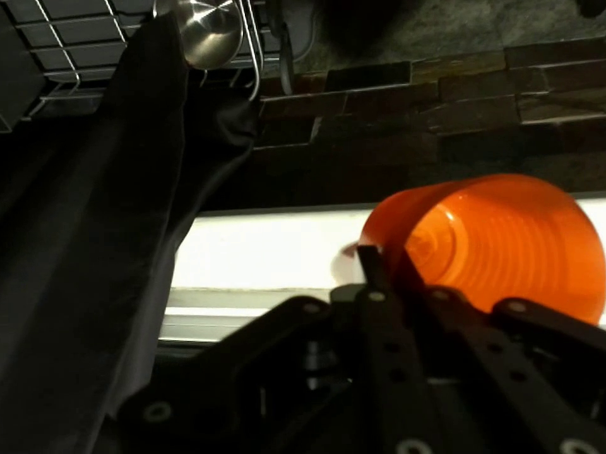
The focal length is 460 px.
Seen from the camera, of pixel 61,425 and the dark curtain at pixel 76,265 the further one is the dark curtain at pixel 76,265.
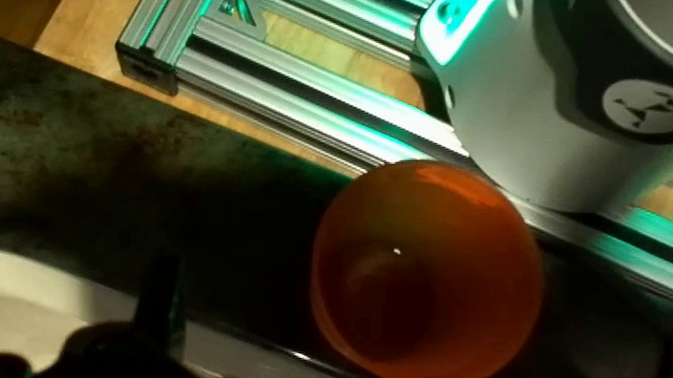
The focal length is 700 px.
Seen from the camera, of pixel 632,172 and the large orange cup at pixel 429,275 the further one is pixel 632,172.
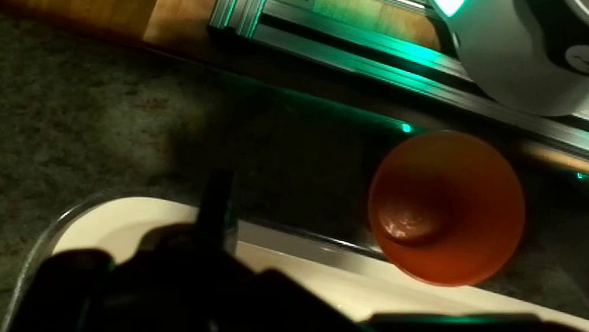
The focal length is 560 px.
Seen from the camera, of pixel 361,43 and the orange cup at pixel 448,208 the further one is pixel 361,43.
